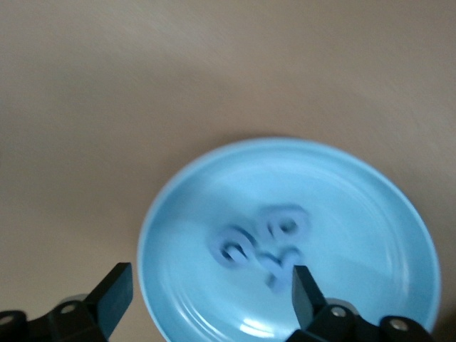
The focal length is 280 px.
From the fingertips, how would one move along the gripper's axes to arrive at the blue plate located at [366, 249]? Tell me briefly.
10.2 cm right, 1.0 cm up and 2.2 cm forward in the hand's frame.
